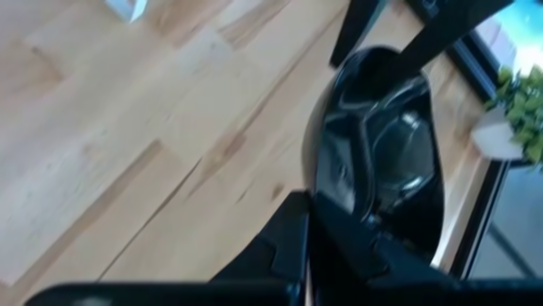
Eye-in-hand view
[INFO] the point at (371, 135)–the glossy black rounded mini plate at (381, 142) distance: 0.7 cm
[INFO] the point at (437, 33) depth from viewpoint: 11.4 cm
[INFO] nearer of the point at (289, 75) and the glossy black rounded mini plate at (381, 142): the glossy black rounded mini plate at (381, 142)
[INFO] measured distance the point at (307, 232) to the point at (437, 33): 8.2 cm
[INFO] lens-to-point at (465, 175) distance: 53.1 cm
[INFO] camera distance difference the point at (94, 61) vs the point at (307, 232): 23.5 cm
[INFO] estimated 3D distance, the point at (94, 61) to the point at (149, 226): 15.5 cm
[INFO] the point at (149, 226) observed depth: 31.4 cm
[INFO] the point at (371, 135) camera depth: 13.7 cm
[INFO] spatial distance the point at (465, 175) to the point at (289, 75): 32.9 cm
